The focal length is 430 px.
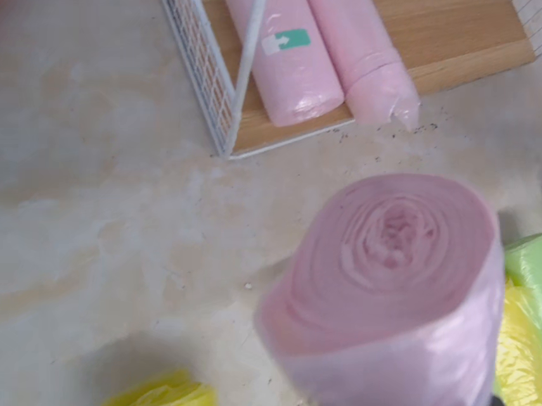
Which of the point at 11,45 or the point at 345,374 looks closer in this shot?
the point at 345,374

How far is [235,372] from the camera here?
10.90 inches

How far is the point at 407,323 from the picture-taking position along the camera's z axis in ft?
0.233

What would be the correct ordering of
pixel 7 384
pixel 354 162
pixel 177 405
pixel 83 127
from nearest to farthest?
pixel 177 405 → pixel 7 384 → pixel 83 127 → pixel 354 162

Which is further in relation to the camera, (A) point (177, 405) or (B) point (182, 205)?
(B) point (182, 205)

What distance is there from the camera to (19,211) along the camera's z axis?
0.275 m

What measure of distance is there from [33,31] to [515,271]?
33.4cm

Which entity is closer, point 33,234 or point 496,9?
point 33,234

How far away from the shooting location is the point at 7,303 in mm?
268

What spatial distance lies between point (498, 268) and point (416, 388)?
27 millimetres

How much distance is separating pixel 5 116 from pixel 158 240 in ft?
0.329

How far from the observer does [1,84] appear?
0.283 m

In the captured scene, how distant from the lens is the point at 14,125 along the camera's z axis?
0.922 ft

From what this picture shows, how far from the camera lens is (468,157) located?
1.062 feet

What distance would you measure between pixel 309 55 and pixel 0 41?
0.170 meters

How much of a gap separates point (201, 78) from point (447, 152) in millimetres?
189

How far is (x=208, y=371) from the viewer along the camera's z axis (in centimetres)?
27.5

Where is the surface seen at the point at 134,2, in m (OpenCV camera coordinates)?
(-0.081, -0.121, 0.302)

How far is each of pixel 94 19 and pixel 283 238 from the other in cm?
17.1

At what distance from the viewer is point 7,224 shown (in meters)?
0.273

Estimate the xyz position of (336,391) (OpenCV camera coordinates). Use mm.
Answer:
(12, 31, 77)

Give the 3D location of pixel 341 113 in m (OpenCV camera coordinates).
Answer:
(0.051, -0.059, 0.297)

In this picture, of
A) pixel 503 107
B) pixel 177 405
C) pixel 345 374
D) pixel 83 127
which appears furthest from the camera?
pixel 503 107
